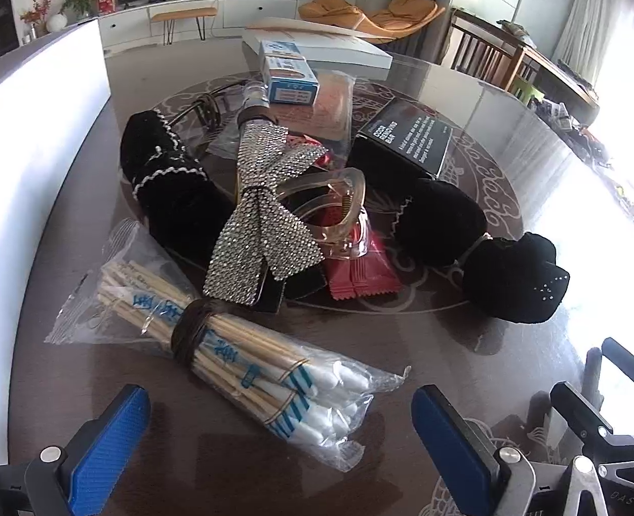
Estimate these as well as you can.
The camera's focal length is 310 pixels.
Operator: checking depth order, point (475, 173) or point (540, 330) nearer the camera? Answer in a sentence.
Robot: Point (540, 330) is nearer.
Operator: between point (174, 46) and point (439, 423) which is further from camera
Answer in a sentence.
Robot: Point (174, 46) is more distant.
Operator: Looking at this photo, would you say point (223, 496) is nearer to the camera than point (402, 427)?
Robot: Yes
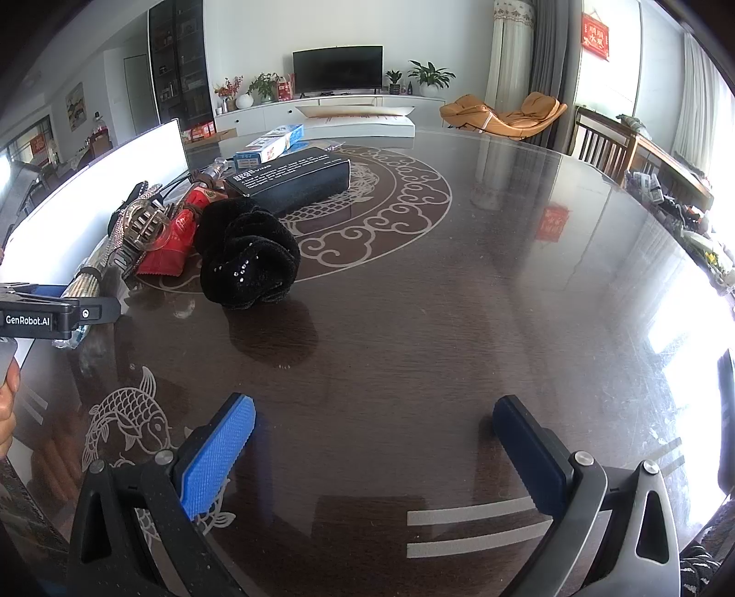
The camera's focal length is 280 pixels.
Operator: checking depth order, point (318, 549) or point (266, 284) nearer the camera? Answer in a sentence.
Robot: Point (318, 549) is nearer.
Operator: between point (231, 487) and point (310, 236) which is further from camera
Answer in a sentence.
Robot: Point (310, 236) is more distant.
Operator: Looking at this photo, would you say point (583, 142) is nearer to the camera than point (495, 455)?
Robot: No
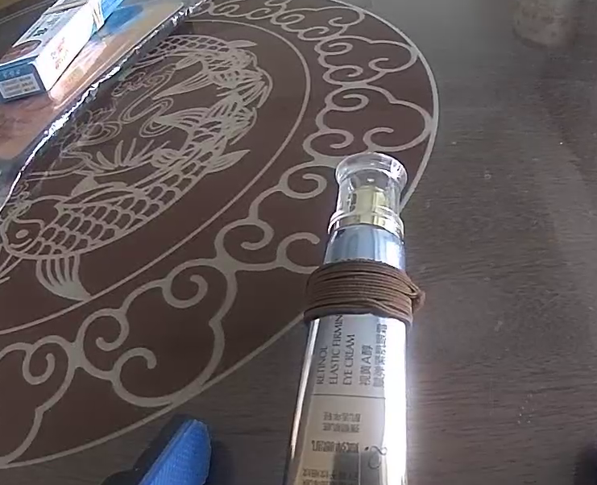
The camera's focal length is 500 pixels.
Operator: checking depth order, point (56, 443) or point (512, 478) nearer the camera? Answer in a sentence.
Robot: Point (512, 478) is nearer.
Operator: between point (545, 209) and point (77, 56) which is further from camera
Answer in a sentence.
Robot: Point (77, 56) is more distant.
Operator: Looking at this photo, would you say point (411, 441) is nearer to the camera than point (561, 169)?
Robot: Yes
